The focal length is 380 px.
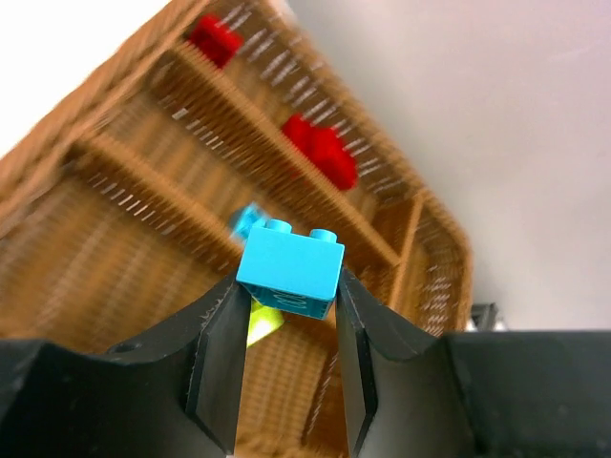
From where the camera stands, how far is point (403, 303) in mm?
426

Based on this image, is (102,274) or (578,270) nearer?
(102,274)

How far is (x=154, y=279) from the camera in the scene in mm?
244

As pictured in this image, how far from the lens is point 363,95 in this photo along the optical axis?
46.5 centimetres

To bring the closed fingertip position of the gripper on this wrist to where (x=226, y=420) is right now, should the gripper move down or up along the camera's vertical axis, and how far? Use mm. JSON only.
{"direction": "down", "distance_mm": 32}

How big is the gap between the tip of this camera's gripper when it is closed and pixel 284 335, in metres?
0.173

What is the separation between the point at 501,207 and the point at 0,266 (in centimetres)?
49.4

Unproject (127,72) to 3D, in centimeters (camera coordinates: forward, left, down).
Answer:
(20.5, 10.0, -8.7)

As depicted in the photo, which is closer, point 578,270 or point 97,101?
point 97,101

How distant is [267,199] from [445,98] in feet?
0.812

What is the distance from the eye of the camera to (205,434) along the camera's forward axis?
0.261 feet

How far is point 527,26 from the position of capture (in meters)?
0.346

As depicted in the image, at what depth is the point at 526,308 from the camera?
0.553 m

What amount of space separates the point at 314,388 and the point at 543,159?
1.135 feet

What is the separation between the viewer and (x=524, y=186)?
1.448 ft

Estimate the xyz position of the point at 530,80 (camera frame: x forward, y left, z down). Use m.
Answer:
(0.371, -0.222, -0.149)

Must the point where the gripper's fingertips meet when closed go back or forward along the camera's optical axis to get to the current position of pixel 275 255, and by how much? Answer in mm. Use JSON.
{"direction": "back", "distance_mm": 31}

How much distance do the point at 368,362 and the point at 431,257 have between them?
16.69 inches

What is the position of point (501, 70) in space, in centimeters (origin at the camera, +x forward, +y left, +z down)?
(37.8, -19.6, -16.2)

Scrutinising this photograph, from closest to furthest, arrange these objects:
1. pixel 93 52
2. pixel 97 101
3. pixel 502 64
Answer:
1. pixel 97 101
2. pixel 93 52
3. pixel 502 64

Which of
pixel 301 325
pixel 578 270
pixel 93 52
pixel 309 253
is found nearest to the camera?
pixel 309 253

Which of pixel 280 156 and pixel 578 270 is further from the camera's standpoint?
pixel 578 270

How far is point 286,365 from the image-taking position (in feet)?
1.000

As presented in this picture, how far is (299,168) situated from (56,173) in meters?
0.154

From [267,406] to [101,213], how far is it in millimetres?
183

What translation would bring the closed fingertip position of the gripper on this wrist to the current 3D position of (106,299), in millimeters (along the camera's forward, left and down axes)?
(73, 114, 23)

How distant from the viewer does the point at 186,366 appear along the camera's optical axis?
68mm
